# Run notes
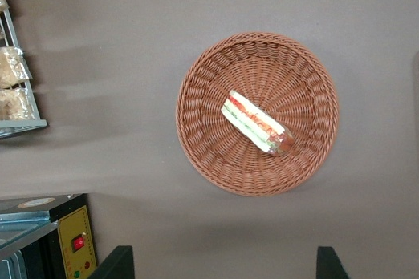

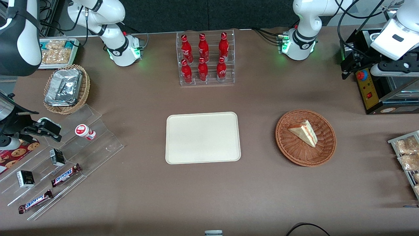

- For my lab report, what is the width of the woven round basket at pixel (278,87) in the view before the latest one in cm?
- 29.0 cm
